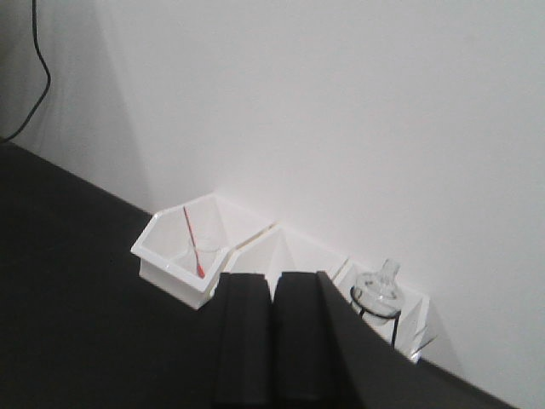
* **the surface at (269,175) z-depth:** 833 mm
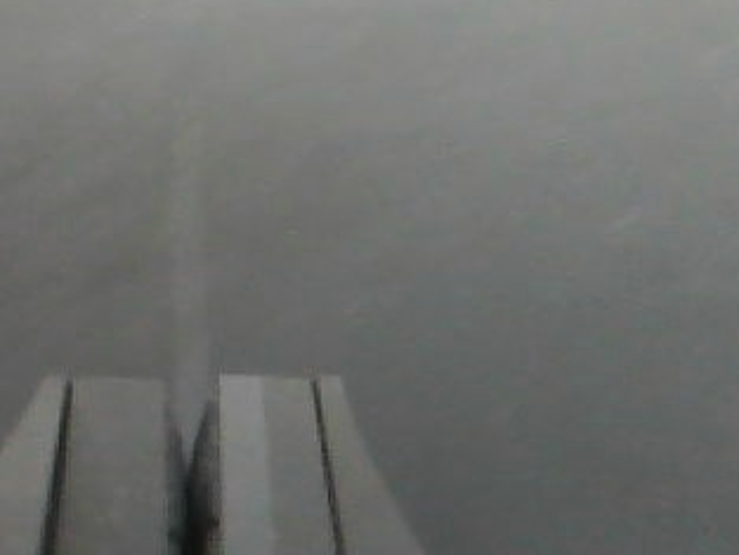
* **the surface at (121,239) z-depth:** 357 mm
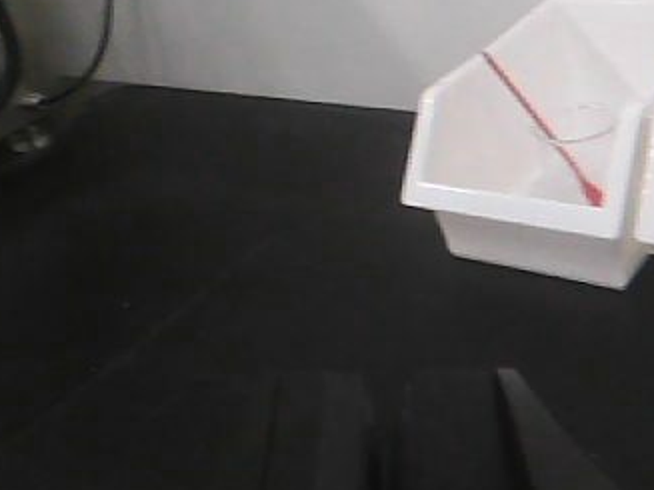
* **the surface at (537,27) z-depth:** 712 mm
